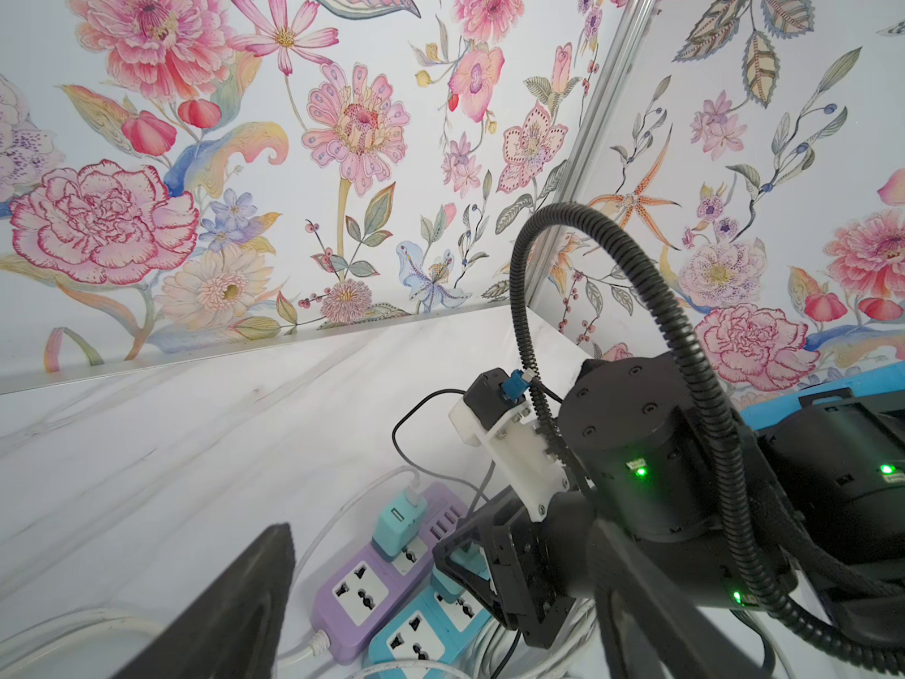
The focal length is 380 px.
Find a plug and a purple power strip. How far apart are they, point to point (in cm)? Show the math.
Plug: at (404, 515), depth ≈ 31.5 cm
Purple power strip: at (362, 595), depth ≈ 30.6 cm
Gap in the image plane ≈ 6.5 cm
Depth gap = 31.5 - 30.6 = 0.9 cm
Total distance = √(gap in the image plane² + depth gap²) = √(6.5² + 0.9²) = 6.6 cm
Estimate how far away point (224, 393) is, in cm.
46.0
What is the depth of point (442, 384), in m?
0.58
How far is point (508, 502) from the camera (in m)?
0.26
